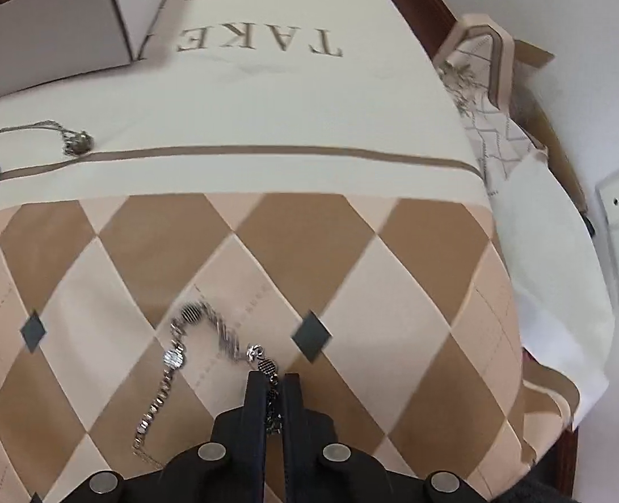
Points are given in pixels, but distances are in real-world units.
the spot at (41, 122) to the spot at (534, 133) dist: 77.7 centimetres
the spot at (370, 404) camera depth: 12.5 centimetres
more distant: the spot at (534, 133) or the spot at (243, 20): the spot at (534, 133)
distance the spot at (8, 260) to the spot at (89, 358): 6.8 centimetres
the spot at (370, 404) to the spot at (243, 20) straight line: 22.5 centimetres
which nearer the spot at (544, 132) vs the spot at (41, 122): the spot at (41, 122)
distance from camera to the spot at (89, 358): 11.4 centimetres
